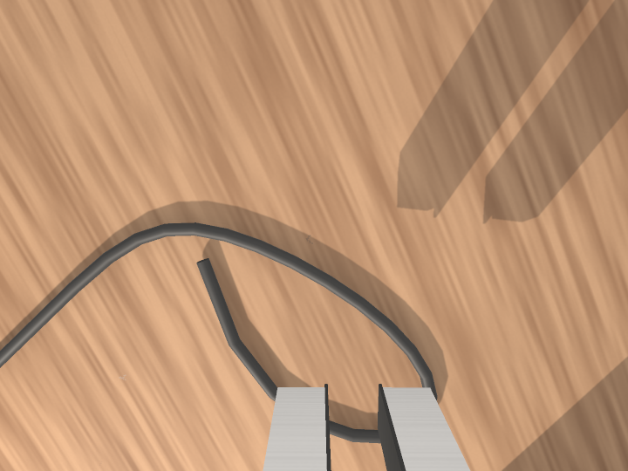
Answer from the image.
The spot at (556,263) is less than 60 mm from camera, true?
No.
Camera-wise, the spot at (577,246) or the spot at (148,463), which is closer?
The spot at (577,246).
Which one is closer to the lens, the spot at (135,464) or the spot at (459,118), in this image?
The spot at (459,118).
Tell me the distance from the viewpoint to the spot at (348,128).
About 132 mm.
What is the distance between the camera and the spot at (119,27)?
About 130 mm.
